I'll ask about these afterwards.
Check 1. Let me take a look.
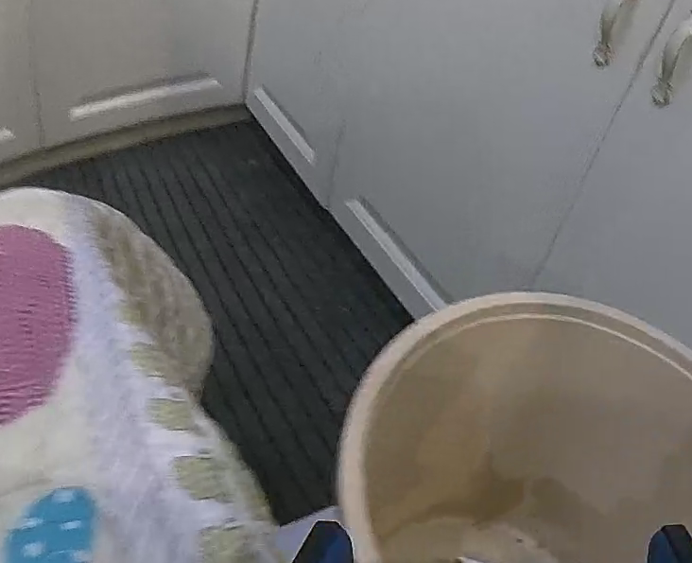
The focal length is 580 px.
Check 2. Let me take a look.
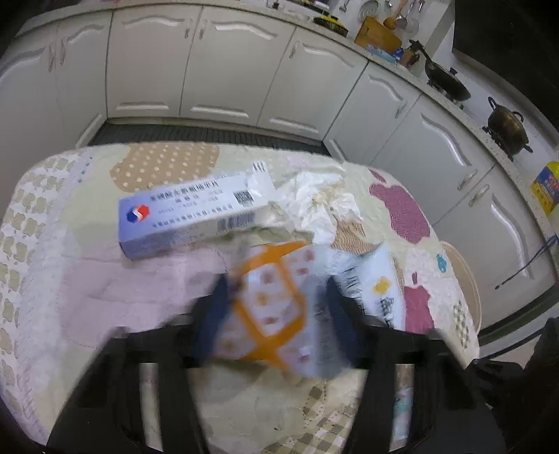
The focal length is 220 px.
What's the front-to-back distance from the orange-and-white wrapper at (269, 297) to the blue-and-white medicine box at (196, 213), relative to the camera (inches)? 1.4
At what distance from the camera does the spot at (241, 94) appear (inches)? 39.2
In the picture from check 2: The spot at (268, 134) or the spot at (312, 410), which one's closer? spot at (312, 410)
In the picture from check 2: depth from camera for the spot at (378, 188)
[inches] 11.7
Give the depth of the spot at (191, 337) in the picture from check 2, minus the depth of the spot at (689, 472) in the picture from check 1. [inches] -10.2
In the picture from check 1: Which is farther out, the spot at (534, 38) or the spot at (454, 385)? spot at (534, 38)
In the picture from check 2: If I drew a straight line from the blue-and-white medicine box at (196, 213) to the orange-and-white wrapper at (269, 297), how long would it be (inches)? 3.0
